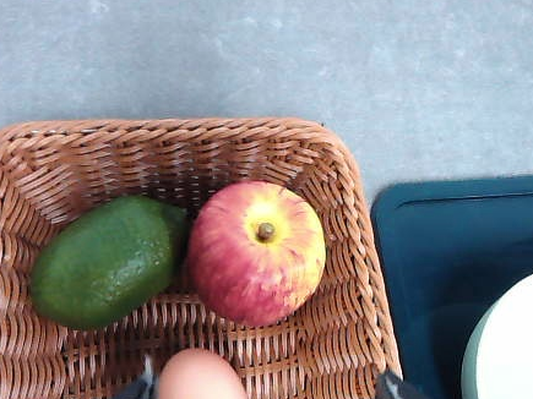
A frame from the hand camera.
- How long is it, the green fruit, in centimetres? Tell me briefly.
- Probably 8.6 centimetres.
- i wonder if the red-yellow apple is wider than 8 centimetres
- No.
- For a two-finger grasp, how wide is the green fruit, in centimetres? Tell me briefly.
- 5.1 centimetres or so.
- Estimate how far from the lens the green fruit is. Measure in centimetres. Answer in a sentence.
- I'd say 26.2 centimetres.
